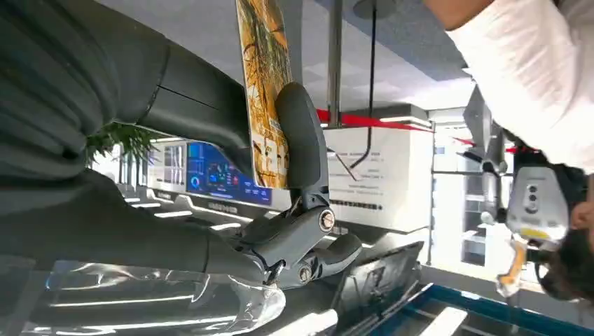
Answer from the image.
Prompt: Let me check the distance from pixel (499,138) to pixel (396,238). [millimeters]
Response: 3889

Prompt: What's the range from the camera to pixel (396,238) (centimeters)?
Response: 529.3

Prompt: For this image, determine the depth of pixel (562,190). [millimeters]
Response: 1361

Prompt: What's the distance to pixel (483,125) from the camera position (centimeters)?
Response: 308.3

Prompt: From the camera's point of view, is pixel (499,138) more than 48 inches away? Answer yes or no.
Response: yes

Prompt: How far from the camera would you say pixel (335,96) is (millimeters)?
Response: 1500

